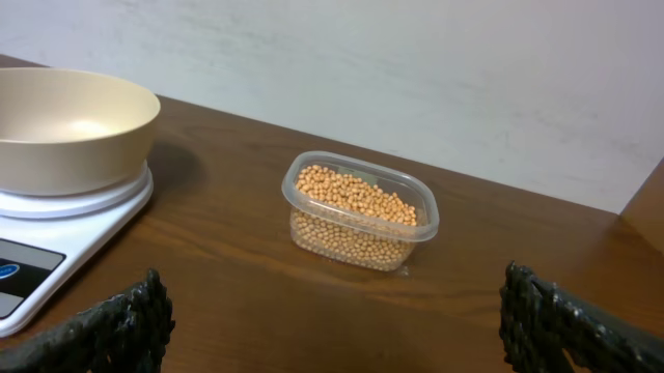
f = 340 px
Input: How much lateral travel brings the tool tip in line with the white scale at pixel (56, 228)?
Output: Roughly 9.0 inches left.
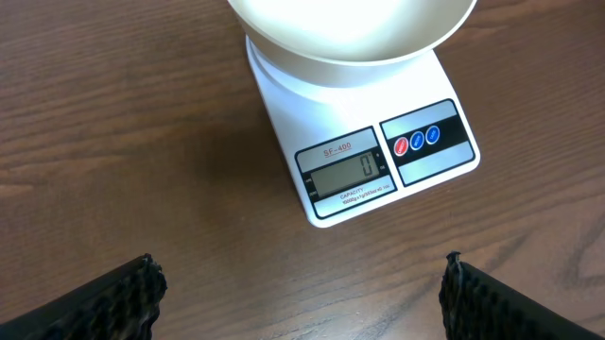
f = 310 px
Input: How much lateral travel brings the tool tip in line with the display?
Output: Roughly 1.1 inches right.
